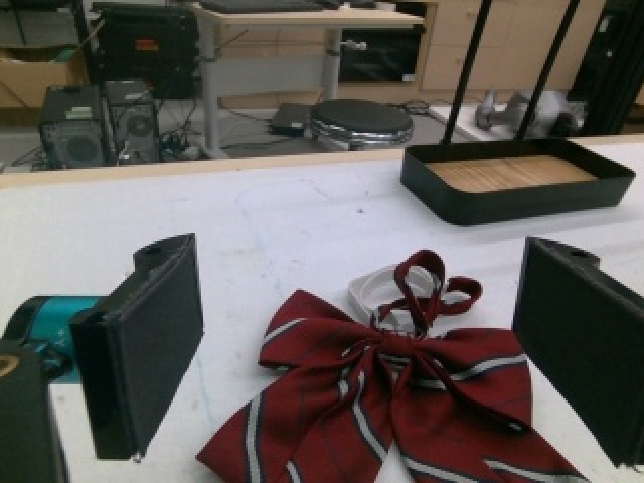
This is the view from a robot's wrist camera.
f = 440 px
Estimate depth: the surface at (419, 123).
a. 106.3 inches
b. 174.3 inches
a. 106.3 inches
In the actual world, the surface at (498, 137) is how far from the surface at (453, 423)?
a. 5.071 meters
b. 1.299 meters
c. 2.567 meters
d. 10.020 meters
c. 2.567 meters
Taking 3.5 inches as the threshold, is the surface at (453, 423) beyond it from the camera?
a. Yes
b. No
a. Yes
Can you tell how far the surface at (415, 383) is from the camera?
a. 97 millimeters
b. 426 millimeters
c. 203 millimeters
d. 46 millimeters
c. 203 millimeters
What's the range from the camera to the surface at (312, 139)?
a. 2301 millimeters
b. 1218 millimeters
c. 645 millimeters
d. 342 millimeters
a. 2301 millimeters
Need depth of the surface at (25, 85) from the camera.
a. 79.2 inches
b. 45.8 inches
a. 79.2 inches
